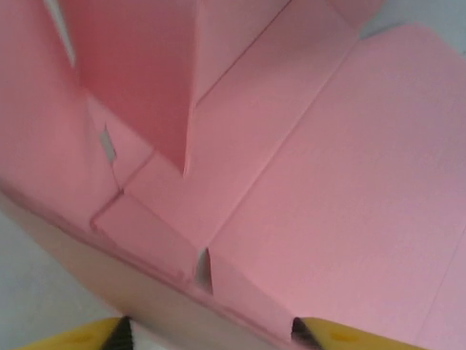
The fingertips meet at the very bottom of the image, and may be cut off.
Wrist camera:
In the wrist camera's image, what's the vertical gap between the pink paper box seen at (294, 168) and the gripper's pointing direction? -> Up: 0.9 cm
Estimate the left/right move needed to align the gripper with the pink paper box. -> Right: 3.9 cm
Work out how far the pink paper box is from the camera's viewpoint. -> 16.9 cm
